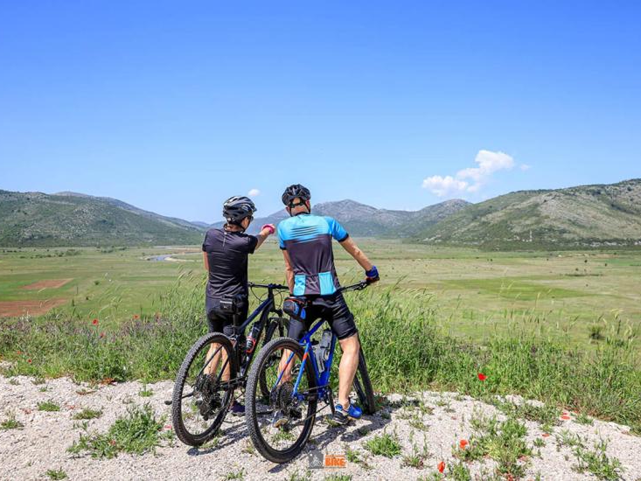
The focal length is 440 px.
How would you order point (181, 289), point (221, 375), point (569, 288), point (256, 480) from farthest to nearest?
point (569, 288), point (181, 289), point (221, 375), point (256, 480)

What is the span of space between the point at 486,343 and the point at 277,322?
13.8 feet

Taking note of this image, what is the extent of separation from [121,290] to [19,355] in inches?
123

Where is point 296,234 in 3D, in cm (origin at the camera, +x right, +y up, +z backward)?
(-26, 6, -491)

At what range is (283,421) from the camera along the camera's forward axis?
4.59m

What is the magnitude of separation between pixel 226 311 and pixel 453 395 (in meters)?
3.59

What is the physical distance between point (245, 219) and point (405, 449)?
3264 millimetres

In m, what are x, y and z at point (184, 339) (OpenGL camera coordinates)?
(-2.39, -1.74, -7.74)

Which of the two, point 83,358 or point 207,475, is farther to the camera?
point 83,358

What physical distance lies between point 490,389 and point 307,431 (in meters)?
3.27

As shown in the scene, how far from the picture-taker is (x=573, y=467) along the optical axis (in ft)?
14.7

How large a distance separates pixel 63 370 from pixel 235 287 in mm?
3990

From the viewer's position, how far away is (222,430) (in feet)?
17.1

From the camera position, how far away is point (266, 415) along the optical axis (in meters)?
4.74

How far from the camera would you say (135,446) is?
4.78 metres

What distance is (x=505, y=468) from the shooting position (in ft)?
14.5

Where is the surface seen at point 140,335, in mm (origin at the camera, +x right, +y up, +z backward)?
(-3393, -1792, -8325)

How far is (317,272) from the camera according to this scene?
4.84 metres

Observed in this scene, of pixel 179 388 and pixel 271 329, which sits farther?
pixel 271 329

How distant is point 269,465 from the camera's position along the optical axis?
4.48 metres

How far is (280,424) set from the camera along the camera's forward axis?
4.56 metres

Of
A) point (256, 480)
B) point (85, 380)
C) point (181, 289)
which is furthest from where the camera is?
point (181, 289)

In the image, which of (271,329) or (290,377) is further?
(271,329)
